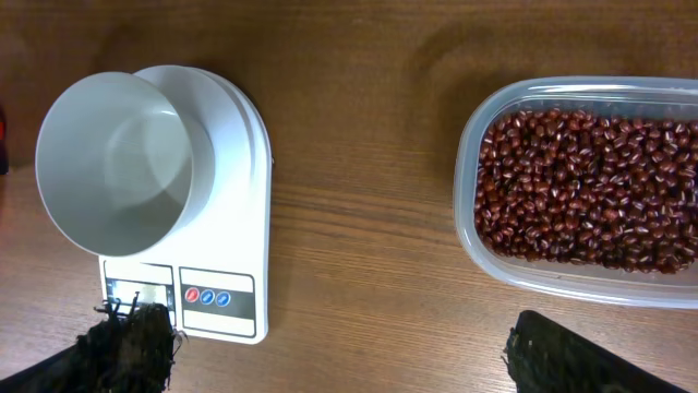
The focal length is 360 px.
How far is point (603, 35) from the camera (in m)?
0.248
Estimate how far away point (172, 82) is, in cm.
27.0
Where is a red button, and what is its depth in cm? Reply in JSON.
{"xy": [192, 293], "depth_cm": 29.5}
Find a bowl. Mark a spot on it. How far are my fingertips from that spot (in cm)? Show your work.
Where the fingertips would meet: at (345, 325), depth: about 9.5 cm
Bowl: at (124, 151), depth: about 27.6 cm
Ahead = object depth - fingertip depth = 27.6 - 9.5 = 18.1 cm
Right of the fingertips: about -17.3 cm
Down from the fingertips: about -7.0 cm
Distance = sqrt(ahead^2 + right^2 + down^2) = sqrt(18.1^2 + (-17.3)^2 + (-7.0)^2) = 26.0 cm
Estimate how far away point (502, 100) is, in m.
0.195
